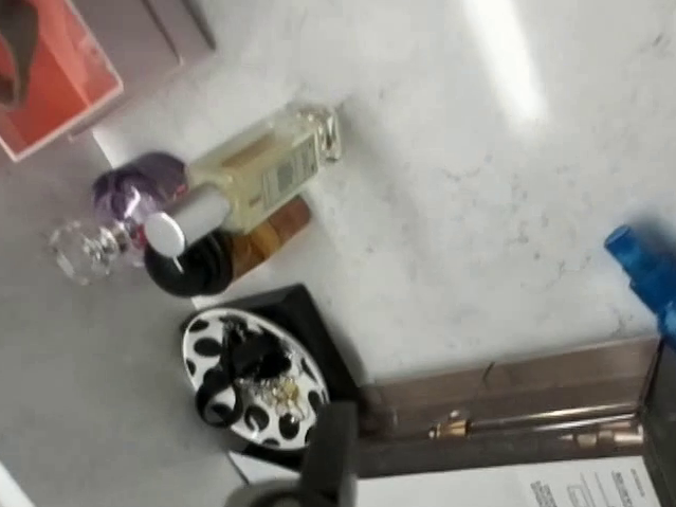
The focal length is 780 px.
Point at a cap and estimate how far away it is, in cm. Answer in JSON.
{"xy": [205, 209], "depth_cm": 30.2}
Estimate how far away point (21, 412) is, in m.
0.372
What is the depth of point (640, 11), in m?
0.295
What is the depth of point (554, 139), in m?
0.337
